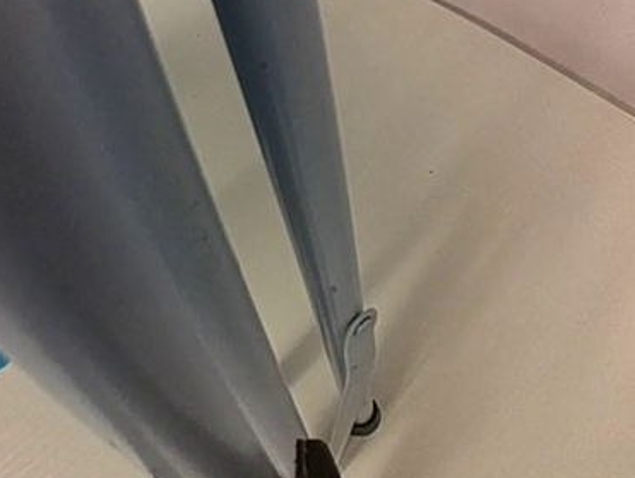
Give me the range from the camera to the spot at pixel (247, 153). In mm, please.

The depth is 395 millimetres.

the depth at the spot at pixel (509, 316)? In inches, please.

Close to 13.2 inches.

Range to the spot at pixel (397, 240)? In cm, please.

I'd estimate 36.1 centimetres.

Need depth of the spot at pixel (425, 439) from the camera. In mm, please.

I'd say 297 millimetres.

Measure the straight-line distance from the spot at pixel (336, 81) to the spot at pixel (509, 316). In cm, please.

It's about 21.4 centimetres.

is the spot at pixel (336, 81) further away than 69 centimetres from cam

no

